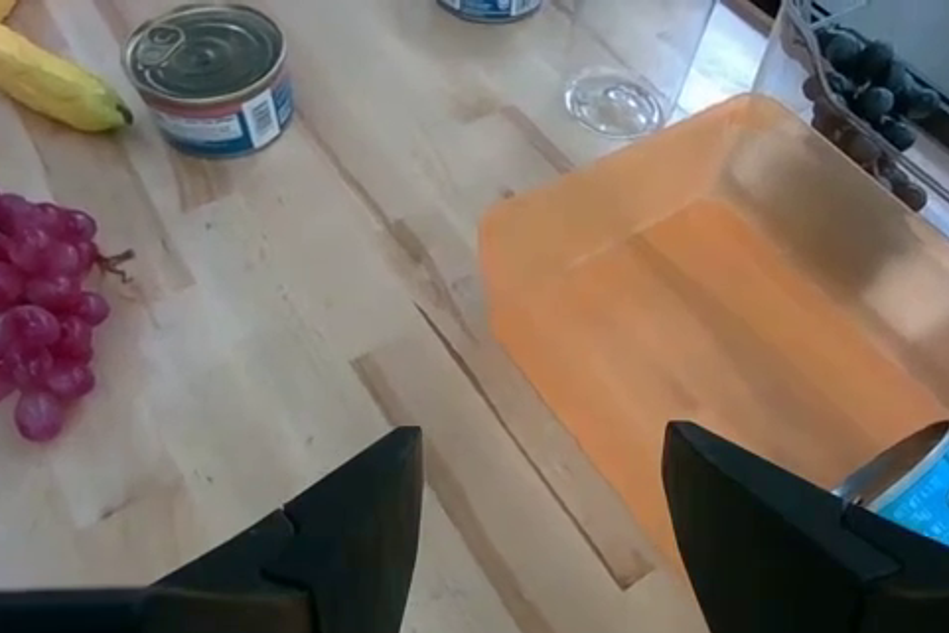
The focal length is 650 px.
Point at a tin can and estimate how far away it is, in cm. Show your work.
Location: (204, 58)
Edges: (139, 91), (284, 70)
Span in the image = sqrt((284 - 139)^2 + (91 - 70)^2) = 147 px
Physical span: about 7.6 cm
Distance = focal length * physical span / span in the image = 650 * 7.6 / 147 = 33.6 cm
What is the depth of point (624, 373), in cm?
31.8
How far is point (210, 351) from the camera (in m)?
0.306
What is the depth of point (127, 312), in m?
0.313
